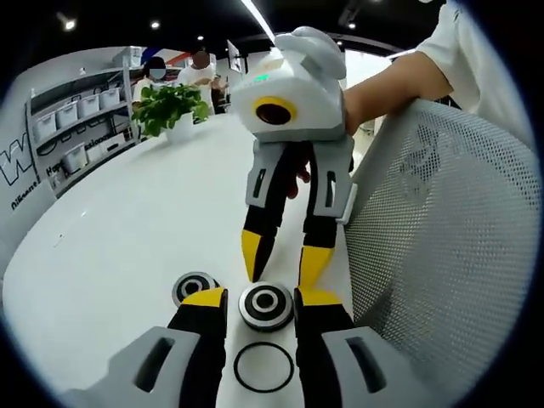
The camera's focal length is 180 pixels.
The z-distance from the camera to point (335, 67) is 83 millimetres.
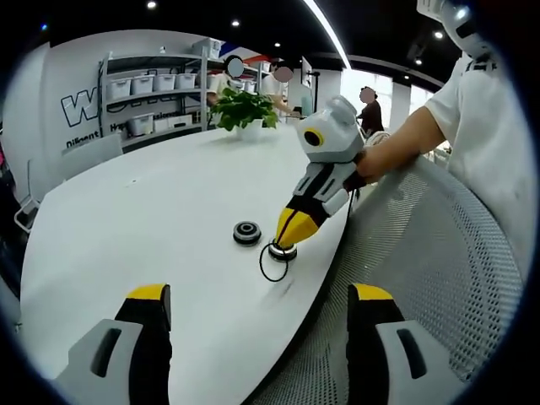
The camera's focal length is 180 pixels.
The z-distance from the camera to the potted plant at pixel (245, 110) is 815 millimetres.
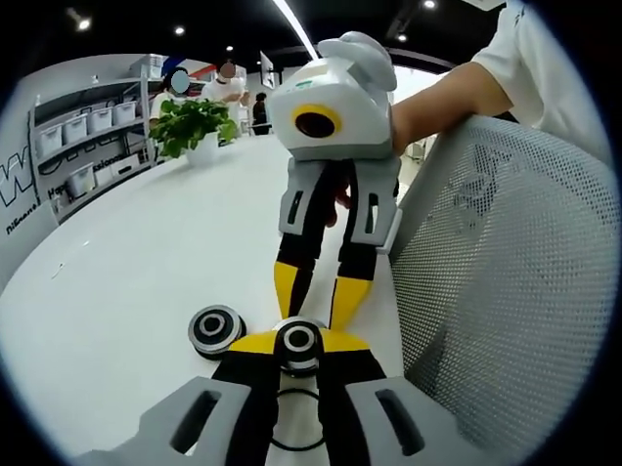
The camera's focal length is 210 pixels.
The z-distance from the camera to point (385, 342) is 132 millimetres.
